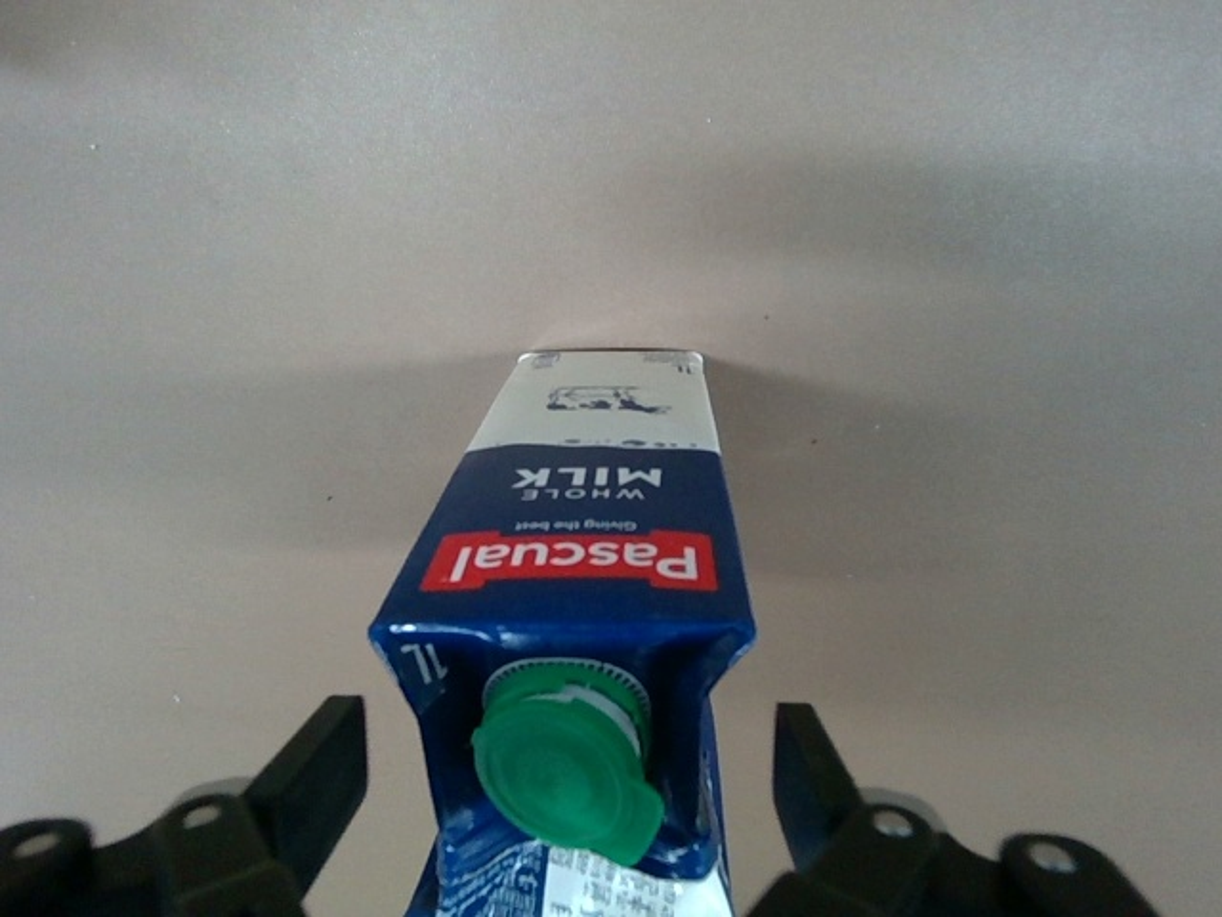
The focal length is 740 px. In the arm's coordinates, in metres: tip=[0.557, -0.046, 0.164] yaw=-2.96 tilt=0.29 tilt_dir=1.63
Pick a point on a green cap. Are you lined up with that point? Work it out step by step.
Green cap: pixel (568, 767)
Where the gripper would land: (570, 746)
Offset right in the picture: about 0.004 m
Offset up in the picture: about 0.027 m (measured parallel to the ground, though from here the point appears below the landing spot)
Picture right, in the arm's axes = (cos(yaw), sin(yaw)) = (cos(-2.96), sin(-2.96)) = (-0.984, -0.181)
Picture up, in the arm's axes = (-sin(yaw), cos(yaw)) = (0.181, -0.984)
Move = offset right * picture right + offset up * picture up = 0.004 * (-0.984, -0.181) + 0.027 * (0.181, -0.984) = (0.001, -0.027) m
Goal = tip + move = (0.557, -0.046) + (0.001, -0.027) = (0.558, -0.073) m
Length of the move = sqrt(0.001^2 + (-0.027)^2) = 0.027 m
Lined up (within 0.02 m)? 0.027 >= 0.02, so no
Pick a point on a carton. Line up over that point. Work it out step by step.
Carton: pixel (571, 553)
Where the gripper would land: (570, 746)
Offset right in the picture: about 0.003 m
Offset up in the picture: about 0.048 m
Picture right, in the arm's axes = (cos(yaw), sin(yaw)) = (cos(-2.96), sin(-2.96)) = (-0.984, -0.181)
Picture up, in the arm's axes = (-sin(yaw), cos(yaw)) = (0.181, -0.984)
Move = offset right * picture right + offset up * picture up = 0.003 * (-0.984, -0.181) + 0.048 * (0.181, -0.984) = (0.006, -0.048) m
Goal = tip + move = (0.557, -0.046) + (0.006, -0.048) = (0.563, -0.094) m
Length of the move = sqrt(0.006^2 + (-0.048)^2) = 0.048 m
Lined up before the move (within 0.02 m)? 0.048 >= 0.02, so no
